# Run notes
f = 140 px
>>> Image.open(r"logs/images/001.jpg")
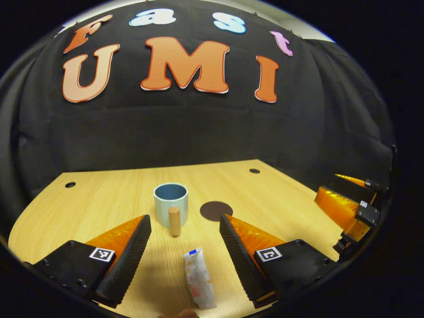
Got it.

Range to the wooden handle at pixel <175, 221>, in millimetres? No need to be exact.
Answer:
229 millimetres
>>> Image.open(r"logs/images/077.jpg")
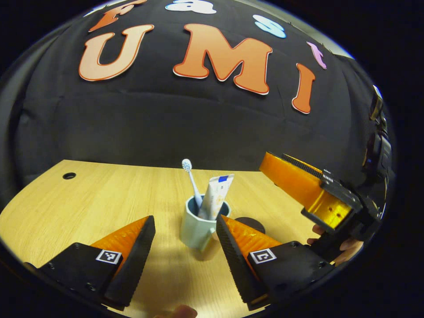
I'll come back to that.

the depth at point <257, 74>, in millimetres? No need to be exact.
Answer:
465 millimetres
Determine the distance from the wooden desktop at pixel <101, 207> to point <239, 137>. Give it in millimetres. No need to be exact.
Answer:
575 millimetres
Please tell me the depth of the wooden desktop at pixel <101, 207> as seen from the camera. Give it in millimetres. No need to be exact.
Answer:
264 millimetres
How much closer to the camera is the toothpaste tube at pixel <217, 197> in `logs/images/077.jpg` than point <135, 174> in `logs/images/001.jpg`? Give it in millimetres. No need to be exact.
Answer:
325 millimetres
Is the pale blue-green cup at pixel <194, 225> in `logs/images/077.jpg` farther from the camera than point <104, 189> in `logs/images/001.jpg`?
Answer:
nope
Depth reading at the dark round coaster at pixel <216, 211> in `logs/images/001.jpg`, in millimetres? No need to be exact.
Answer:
347 millimetres
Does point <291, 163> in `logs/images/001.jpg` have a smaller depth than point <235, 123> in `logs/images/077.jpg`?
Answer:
nope
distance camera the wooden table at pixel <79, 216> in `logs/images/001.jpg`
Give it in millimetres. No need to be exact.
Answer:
209 millimetres
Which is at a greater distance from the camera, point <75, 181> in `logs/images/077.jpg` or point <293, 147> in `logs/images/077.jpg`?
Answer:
point <293, 147> in `logs/images/077.jpg`
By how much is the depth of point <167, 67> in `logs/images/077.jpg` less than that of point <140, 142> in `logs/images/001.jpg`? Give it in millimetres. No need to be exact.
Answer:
187 millimetres
